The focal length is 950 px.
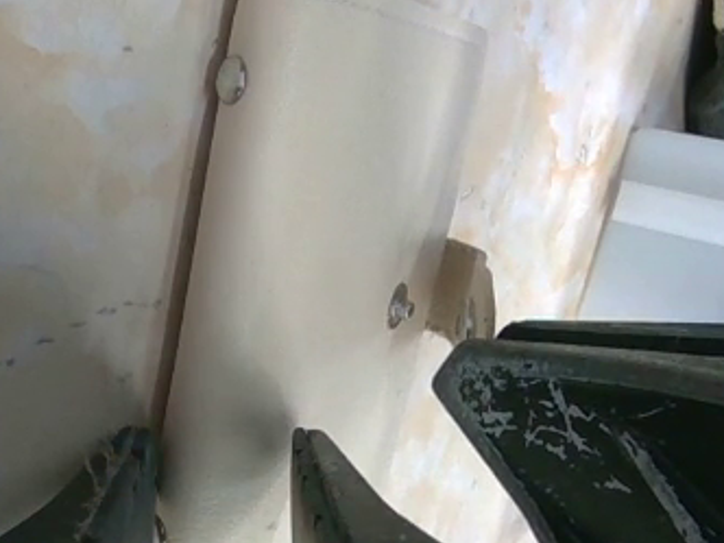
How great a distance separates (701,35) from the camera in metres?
0.40

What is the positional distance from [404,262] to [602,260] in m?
0.20

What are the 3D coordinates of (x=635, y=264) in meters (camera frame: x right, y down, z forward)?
(0.095, -0.002, 0.355)

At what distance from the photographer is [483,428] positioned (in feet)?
0.53

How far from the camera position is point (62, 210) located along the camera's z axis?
0.394 ft

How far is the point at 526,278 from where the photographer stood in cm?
30.2

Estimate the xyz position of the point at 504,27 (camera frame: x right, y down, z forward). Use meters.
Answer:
(0.032, -0.057, 0.231)

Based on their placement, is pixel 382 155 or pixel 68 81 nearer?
pixel 68 81

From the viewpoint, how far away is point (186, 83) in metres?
0.14

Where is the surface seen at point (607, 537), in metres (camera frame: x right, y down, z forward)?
(0.036, 0.040, 0.148)

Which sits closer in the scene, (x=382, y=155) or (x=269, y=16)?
(x=269, y=16)

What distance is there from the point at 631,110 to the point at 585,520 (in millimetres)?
225

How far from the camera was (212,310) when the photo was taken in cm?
14.4

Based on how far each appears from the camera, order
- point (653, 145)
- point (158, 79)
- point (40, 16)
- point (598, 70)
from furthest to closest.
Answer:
point (653, 145)
point (598, 70)
point (158, 79)
point (40, 16)

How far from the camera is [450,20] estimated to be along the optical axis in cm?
16.7

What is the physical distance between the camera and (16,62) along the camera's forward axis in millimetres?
107

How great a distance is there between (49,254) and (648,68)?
277 millimetres

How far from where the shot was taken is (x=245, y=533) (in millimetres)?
161

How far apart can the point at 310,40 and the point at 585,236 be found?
22.2cm

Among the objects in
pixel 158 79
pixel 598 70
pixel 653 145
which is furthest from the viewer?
pixel 653 145

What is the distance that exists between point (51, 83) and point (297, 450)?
2.47 inches

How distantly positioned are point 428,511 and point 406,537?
0.637ft

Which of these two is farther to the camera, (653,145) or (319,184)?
(653,145)
